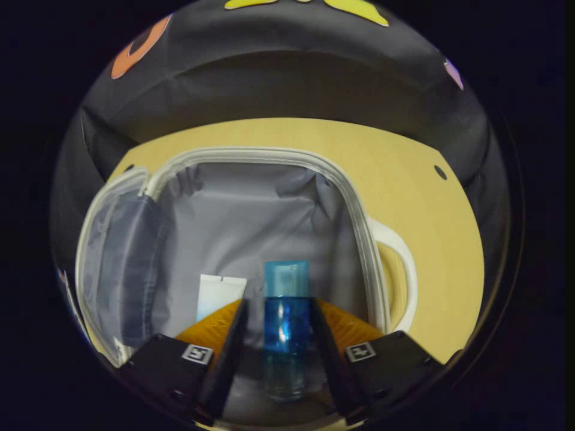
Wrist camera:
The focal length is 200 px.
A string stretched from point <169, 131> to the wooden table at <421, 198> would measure 649 millimetres.
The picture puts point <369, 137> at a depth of 393 millimetres.
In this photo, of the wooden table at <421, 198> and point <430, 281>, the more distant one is the wooden table at <421, 198>.
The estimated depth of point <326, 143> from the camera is 363 millimetres.
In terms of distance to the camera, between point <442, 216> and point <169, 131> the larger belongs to point <169, 131>.
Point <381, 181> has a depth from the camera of 303 millimetres.
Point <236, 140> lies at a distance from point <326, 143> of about 181 millimetres.
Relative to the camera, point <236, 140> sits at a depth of 378 millimetres.
